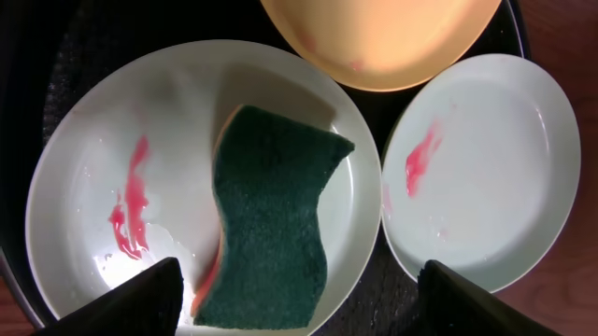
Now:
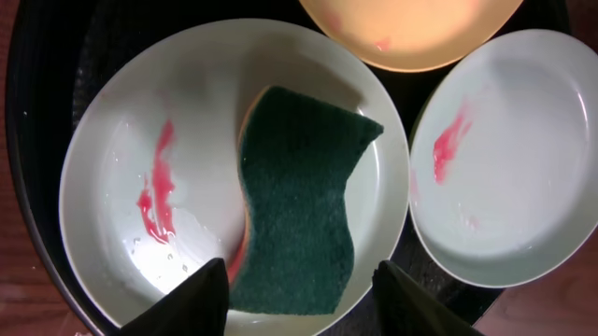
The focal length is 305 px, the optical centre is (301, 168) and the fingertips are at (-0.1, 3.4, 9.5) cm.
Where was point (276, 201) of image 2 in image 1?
[250, 217]
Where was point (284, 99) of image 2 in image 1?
[256, 118]
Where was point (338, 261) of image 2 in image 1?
[312, 275]
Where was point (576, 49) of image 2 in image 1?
[535, 72]
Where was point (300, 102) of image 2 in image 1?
[272, 121]
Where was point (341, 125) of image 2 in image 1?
[313, 143]
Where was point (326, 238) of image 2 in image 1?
[299, 252]
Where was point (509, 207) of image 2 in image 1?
[477, 220]
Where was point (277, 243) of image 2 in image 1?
[250, 258]
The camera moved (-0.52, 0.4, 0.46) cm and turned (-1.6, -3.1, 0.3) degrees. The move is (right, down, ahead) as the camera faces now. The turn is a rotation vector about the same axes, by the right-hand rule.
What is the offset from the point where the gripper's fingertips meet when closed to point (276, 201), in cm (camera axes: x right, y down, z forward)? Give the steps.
Same point in image 1: (250, 217)
Lens distortion: small
Corrected for the turn = (250, 217) rotated by (1.6, 3.1, -0.3) degrees = (267, 208)
Disparity in x = 267 - 276 = -9 px, too small to triangulate
Depth by eye ≈ 15.3 cm
Right of the camera = (x - centre x) · depth / focal length = (276 - 301) · 15.3 / 305 = -1.3 cm
Down from the camera = (y - centre y) · depth / focal length = (201 - 168) · 15.3 / 305 = 1.7 cm
From the fingertips = (right, down, depth) - fingertips = (-1.3, 1.7, 15.3) - (-0.1, 3.4, 9.5) = (-1.2, -1.7, 5.8) cm
Is that point where the fingertips would close? no
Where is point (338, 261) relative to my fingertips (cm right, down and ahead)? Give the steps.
Same point in image 1: (312, 275)
Lens distortion: small
Corrected for the turn = (312, 275) rotated by (1.6, 3.1, -0.3) degrees = (329, 266)
Disparity in x = 329 - 338 = -9 px, too small to triangulate
Depth by eye ≈ 17.3 cm
Right of the camera = (x - centre x) · depth / focal length = (338 - 301) · 17.3 / 305 = 2.1 cm
Down from the camera = (y - centre y) · depth / focal length = (261 - 168) · 17.3 / 305 = 5.3 cm
From the fingertips = (right, down, depth) - fingertips = (2.1, 5.3, 17.3) - (-0.1, 3.4, 9.5) = (2.2, 1.9, 7.8) cm
Is that point where the fingertips would close? no
